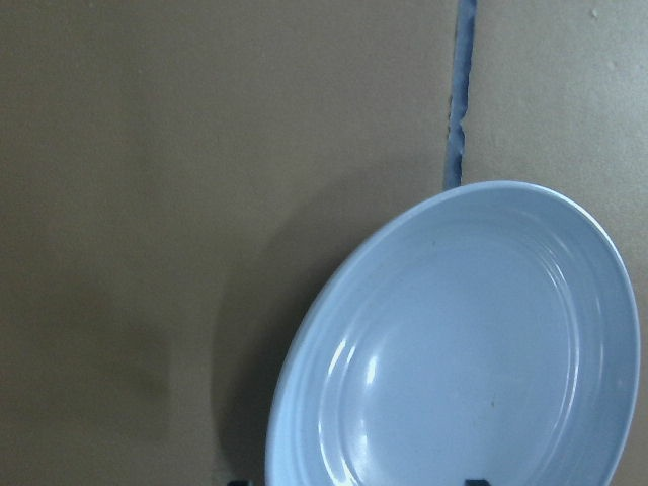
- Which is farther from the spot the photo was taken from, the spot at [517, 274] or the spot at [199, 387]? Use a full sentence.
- Depth comparison of the spot at [517, 274] and the spot at [199, 387]: the farther is the spot at [517, 274].
